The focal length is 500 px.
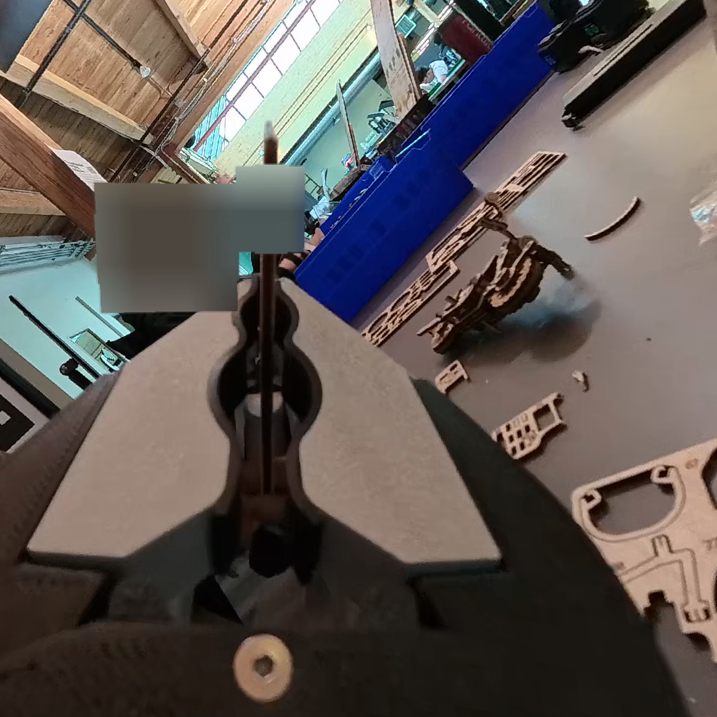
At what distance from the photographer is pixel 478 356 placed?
353 millimetres

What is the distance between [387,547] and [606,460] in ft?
0.549

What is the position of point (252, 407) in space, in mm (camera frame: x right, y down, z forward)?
(-62, 26, 271)

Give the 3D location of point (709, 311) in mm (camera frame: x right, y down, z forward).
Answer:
(134, -20, 228)

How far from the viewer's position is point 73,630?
0.053m

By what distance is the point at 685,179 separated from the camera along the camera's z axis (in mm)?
315

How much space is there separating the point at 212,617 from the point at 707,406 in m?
0.360

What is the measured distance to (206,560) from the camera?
71 mm

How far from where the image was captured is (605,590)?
7.0 centimetres

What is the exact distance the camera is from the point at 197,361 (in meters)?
0.094

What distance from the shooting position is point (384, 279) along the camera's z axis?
2.426 feet

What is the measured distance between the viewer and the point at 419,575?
0.220ft

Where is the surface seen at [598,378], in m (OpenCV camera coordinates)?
(0.102, 0.007, 0.249)

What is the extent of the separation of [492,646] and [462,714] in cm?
1.1

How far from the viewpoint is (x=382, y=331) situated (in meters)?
0.563
